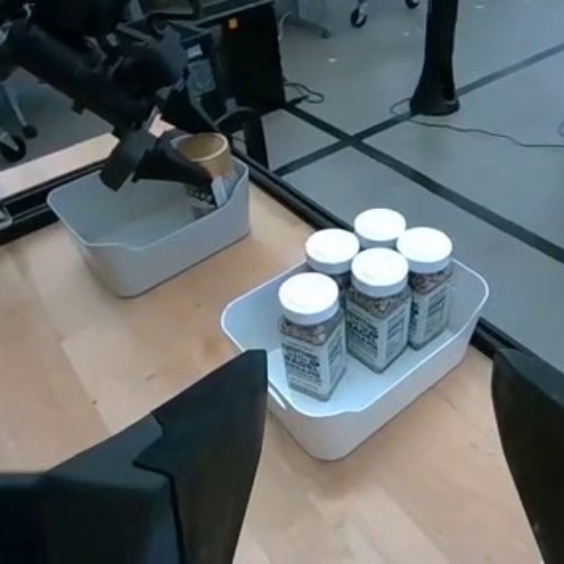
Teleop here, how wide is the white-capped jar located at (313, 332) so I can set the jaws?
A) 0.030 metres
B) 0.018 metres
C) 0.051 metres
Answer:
C
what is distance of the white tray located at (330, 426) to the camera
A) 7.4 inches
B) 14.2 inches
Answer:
B
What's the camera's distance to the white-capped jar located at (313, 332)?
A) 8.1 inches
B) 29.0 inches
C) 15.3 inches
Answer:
C
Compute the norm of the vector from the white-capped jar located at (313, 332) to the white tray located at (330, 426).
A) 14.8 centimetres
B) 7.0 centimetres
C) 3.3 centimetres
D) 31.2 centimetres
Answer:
B
